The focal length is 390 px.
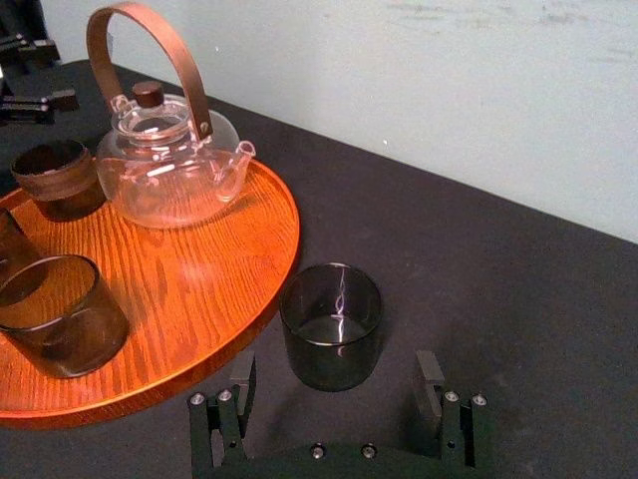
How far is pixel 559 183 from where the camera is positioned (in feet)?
1.223

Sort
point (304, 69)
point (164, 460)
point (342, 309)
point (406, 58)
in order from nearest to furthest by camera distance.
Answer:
point (164, 460)
point (342, 309)
point (406, 58)
point (304, 69)

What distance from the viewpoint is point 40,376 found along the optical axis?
27.3 cm

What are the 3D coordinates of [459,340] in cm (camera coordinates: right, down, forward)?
(10.1, 7.0, 28.7)

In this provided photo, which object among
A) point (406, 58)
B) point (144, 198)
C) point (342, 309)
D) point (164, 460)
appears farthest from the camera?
point (406, 58)

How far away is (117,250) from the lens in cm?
36.9

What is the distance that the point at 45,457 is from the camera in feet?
0.778

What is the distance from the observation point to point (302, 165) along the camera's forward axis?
473 mm

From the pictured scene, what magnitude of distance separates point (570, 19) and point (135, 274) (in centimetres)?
41.0

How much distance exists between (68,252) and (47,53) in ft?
0.706

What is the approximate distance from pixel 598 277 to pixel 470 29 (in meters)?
0.242

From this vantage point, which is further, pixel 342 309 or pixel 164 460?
pixel 342 309

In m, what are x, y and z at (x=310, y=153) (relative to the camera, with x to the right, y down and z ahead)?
(-0.014, -0.116, 0.492)

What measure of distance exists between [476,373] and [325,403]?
0.105 m

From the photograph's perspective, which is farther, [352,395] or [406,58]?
[406,58]

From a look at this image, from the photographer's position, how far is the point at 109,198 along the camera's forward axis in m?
0.370

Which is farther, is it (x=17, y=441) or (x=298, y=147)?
(x=298, y=147)

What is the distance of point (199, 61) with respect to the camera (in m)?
0.610

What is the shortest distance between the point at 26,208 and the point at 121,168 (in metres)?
0.164

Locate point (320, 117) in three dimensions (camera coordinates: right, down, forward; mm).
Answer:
(-1, -169, 517)

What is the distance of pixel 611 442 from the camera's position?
0.232m

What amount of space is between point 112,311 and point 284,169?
258 mm

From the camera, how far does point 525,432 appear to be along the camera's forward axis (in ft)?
0.781
